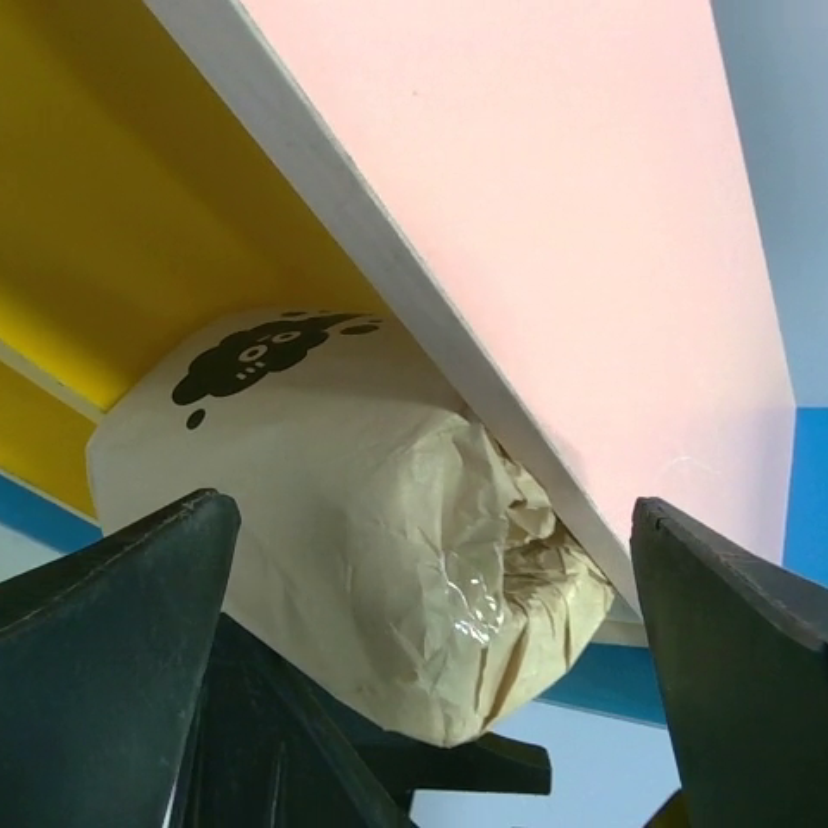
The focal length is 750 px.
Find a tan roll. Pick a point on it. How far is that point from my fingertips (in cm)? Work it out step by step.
Where the fingertips would meet: at (428, 508), depth ~ 14.9 cm
Tan roll: at (332, 520), depth ~ 15.5 cm
Ahead = object depth - fingertip depth = 15.5 - 14.9 = 0.6 cm
Right of the fingertips ~ -2.0 cm
Down from the fingertips ~ 0.3 cm
Distance = sqrt(ahead**2 + right**2 + down**2) = sqrt(0.6**2 + (-2.0)**2 + 0.3**2) = 2.1 cm
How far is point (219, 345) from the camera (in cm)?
21.5
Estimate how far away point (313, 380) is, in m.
0.180
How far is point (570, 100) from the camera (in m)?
0.158
